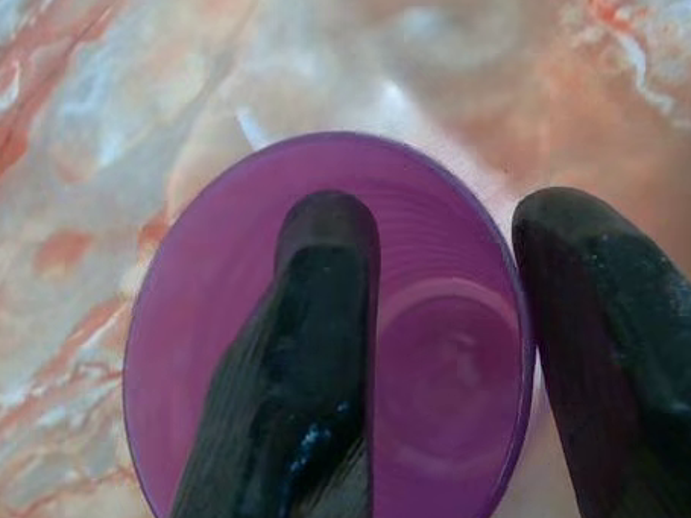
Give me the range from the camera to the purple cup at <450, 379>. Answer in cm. Roughly 15.5 cm from the viewpoint.
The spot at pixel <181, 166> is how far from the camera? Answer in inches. Approximately 9.2 in.
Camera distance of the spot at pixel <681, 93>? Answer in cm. Somewhere near 17.9 cm.
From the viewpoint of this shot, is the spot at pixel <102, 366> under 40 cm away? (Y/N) Y
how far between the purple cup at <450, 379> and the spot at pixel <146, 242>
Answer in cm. That's roughly 12.9 cm.
